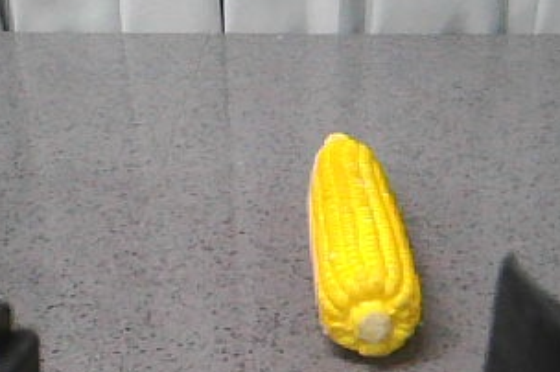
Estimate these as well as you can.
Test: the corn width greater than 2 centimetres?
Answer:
Yes
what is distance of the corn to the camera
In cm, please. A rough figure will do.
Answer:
About 41 centimetres
